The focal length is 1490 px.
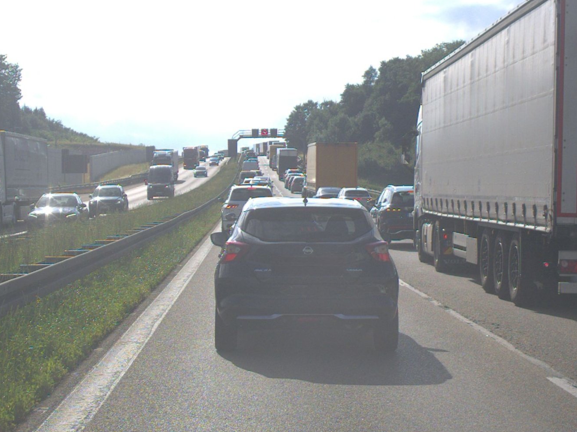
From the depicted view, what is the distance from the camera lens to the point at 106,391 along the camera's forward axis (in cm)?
1139

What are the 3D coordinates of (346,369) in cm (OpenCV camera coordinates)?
(50, 132, 1287)

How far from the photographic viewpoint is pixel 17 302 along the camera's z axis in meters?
12.9

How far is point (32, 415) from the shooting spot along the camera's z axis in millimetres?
9974

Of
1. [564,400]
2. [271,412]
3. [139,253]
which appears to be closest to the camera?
[271,412]

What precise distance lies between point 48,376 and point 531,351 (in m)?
5.11

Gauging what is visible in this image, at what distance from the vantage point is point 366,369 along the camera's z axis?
12884 mm

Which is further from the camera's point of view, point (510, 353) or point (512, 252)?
point (512, 252)

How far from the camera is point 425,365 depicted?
13233 millimetres

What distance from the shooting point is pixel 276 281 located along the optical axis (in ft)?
44.6

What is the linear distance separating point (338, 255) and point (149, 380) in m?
2.42

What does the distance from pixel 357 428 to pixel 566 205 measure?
762cm

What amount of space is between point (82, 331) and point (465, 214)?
13.0 m

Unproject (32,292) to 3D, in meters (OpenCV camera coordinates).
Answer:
(-2.38, 0.71, 13.82)

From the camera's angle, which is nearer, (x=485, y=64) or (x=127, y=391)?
(x=127, y=391)

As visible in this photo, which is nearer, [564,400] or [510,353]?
[564,400]

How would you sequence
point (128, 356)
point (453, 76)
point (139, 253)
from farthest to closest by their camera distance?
1. point (453, 76)
2. point (139, 253)
3. point (128, 356)

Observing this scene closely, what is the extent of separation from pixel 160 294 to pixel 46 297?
6932mm

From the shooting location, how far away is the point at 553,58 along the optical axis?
59.0 ft

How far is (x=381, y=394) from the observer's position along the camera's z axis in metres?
11.3

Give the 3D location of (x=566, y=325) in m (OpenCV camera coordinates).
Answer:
(3.25, 1.27, 17.47)

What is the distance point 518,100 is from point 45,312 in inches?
356

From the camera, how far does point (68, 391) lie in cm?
1149
